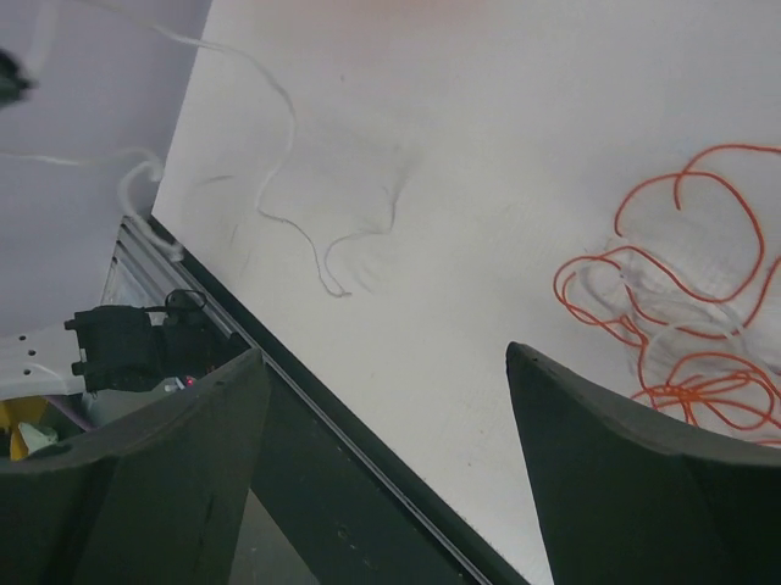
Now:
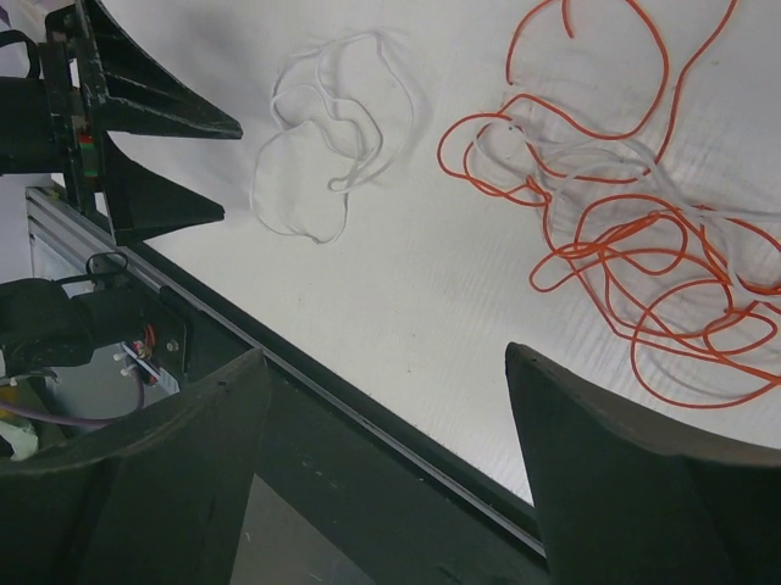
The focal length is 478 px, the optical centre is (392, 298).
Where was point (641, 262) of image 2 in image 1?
[723, 412]
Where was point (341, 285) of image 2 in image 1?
[417, 370]
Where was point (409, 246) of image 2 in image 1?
[494, 350]
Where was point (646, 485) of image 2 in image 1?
on the gripper
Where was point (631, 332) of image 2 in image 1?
hidden
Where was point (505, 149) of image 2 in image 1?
[603, 286]
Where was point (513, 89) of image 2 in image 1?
[619, 239]
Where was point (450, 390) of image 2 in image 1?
[508, 492]
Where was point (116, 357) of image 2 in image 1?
[167, 388]
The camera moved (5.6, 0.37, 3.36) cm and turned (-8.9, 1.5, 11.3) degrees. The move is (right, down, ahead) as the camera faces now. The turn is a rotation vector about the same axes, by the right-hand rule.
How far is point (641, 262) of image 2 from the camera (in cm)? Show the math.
In image 1: (723, 412)
Lens distortion: small
With the camera's turn undone = (723, 412) rotated by (8.9, -1.5, -11.3) degrees = (709, 272)
Parallax in x = 709 − 641 = 68 px
Pixels from centre = 709 − 392 = 317 px
Depth = (focal length × move right − pixels from centre × move ahead) ÷ parallax = (478 × 5.6 − 317 × 3.36) ÷ 68 = (2676.8 − 1065.12) ÷ 68 = 1611.68 ÷ 68 = 23.7 cm
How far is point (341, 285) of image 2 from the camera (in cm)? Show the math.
In image 1: (417, 370)
Lens distortion: small
With the camera's turn undone = (417, 370) rotated by (8.9, -1.5, -11.3) degrees = (411, 291)
Parallax in x = 411 − 341 = 70 px
Pixels from centre = 411 − 392 = 19 px
Depth = (focal length × move right − pixels from centre × move ahead) ÷ parallax = (478 × 5.6 − 19 × 3.36) ÷ 70 = (2676.8 − 63.84) ÷ 70 = 2612.96 ÷ 70 = 37.3 cm
